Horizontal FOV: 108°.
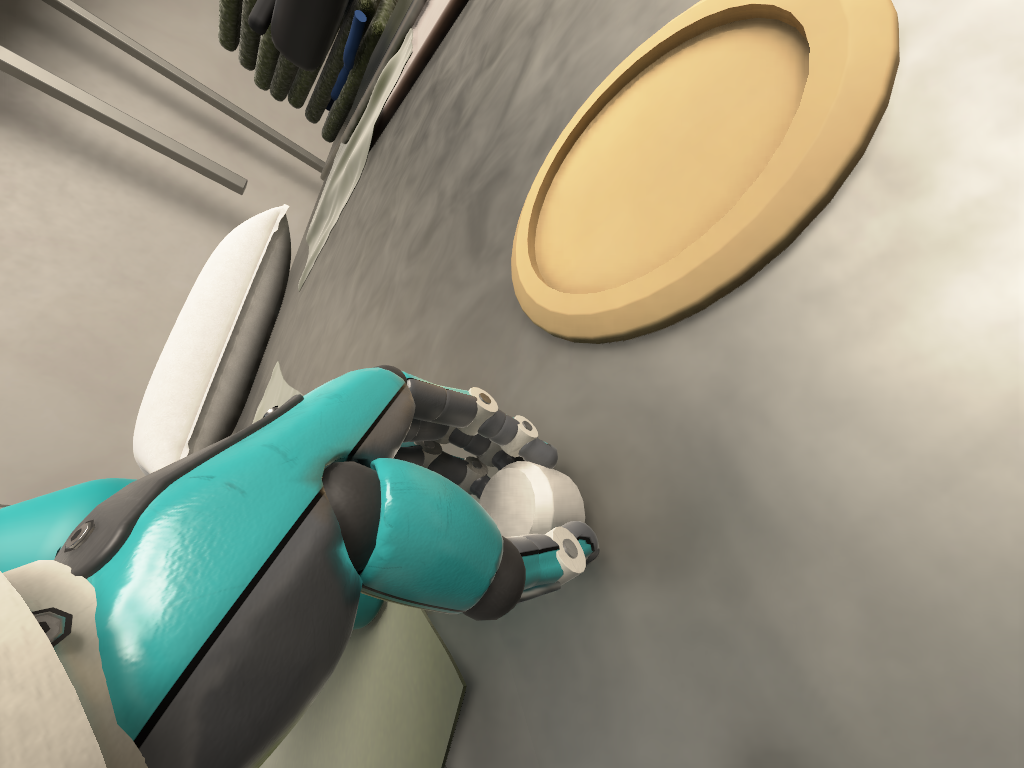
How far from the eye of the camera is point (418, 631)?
157mm

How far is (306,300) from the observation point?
0.73 meters

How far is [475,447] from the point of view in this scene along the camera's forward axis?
0.404 ft

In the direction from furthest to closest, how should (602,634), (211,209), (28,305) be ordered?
(211,209) > (28,305) > (602,634)

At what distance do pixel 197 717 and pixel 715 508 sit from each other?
0.314 feet

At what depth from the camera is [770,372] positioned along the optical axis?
9.0 cm

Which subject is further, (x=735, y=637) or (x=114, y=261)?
(x=114, y=261)

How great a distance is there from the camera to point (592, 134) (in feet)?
0.57

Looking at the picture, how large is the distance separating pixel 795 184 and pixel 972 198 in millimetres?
31

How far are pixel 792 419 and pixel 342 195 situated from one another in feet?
2.94

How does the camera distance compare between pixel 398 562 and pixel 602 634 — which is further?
pixel 602 634

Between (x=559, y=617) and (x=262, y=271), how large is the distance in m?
1.17

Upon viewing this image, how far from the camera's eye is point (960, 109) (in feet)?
0.26

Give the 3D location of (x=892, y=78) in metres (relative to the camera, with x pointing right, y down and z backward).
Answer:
(0.090, -0.072, -0.089)

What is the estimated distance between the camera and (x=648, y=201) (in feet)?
0.44

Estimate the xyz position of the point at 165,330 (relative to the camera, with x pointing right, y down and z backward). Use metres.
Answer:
(-1.408, -0.217, -1.525)

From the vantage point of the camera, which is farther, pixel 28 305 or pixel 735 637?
pixel 28 305

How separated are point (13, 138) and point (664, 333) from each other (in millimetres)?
2328

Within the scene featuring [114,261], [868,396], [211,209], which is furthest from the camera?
[211,209]

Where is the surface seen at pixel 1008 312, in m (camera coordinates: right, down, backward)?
(0.087, -0.013, -0.066)

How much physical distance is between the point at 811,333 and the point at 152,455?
3.555ft

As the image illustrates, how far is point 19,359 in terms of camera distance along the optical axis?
1.27m

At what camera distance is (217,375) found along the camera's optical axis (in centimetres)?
88.5
